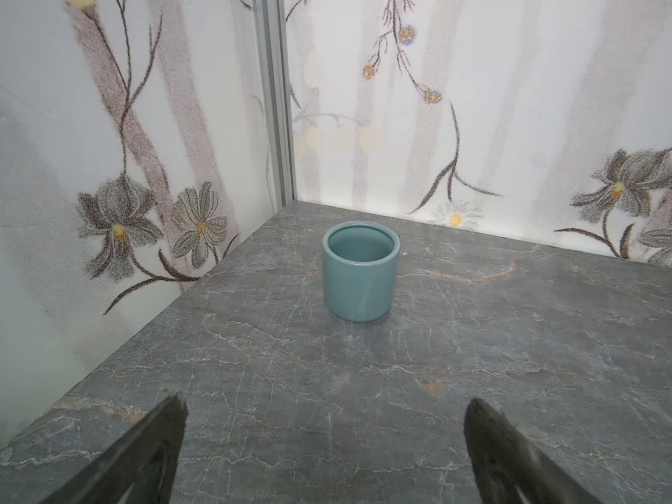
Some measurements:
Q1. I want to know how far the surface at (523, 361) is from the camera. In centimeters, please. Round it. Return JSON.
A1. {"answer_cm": 26}

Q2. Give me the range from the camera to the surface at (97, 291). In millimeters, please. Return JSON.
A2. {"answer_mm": 278}

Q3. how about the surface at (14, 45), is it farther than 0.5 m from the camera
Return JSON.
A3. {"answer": false}

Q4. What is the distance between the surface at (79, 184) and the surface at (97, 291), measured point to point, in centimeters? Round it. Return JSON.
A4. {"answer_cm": 10}

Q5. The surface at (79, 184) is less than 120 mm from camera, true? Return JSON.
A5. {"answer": false}

